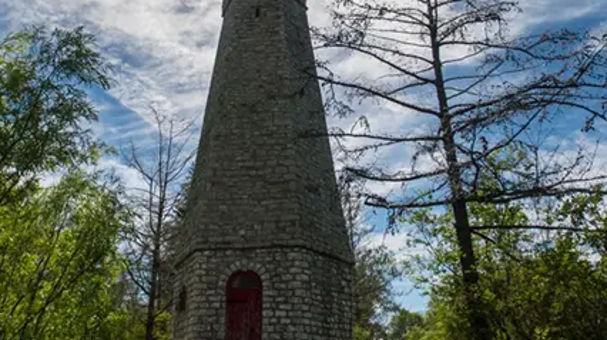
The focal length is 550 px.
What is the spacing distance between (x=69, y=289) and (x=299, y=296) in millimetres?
5885

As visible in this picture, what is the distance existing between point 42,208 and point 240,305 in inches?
220

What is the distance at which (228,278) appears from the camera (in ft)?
39.6

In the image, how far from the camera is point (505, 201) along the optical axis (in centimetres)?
924

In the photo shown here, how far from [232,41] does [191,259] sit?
5500mm

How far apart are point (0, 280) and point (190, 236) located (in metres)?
7.01

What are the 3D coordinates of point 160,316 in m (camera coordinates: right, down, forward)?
(-4.49, 4.51, 17.54)

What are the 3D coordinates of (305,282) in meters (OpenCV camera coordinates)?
(0.02, 2.33, 11.98)

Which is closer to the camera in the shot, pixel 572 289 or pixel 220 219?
pixel 572 289

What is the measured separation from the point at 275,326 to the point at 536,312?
492 centimetres

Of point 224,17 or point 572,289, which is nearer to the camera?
point 572,289

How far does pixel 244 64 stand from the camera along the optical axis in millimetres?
13601

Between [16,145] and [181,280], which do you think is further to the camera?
[181,280]

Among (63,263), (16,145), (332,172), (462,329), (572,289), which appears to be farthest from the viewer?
(332,172)

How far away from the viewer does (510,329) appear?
10937 mm

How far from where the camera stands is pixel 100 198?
23.8ft

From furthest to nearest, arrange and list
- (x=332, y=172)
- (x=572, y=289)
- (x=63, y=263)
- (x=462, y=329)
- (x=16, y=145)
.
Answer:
(x=332, y=172), (x=462, y=329), (x=572, y=289), (x=63, y=263), (x=16, y=145)

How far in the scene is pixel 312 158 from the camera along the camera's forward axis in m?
13.4

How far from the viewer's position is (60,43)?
18.1ft

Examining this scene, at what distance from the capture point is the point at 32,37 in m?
5.58

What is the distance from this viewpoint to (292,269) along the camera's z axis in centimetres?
1196

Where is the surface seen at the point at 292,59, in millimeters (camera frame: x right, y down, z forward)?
(-286, -2825, 13727)

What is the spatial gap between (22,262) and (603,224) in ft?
26.8
